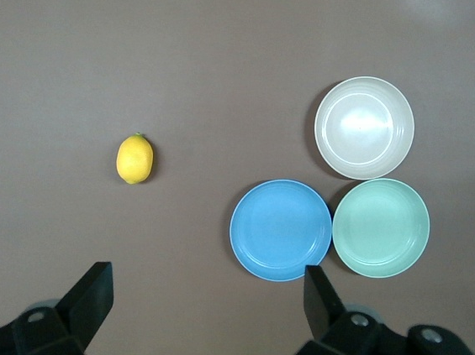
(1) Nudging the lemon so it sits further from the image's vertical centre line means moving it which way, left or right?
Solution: left
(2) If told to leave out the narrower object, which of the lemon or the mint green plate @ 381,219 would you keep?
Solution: the mint green plate
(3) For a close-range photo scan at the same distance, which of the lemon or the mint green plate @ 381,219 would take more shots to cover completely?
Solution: the mint green plate
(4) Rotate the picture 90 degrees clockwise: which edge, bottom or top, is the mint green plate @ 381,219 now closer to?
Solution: bottom
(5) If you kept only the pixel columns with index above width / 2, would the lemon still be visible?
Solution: no
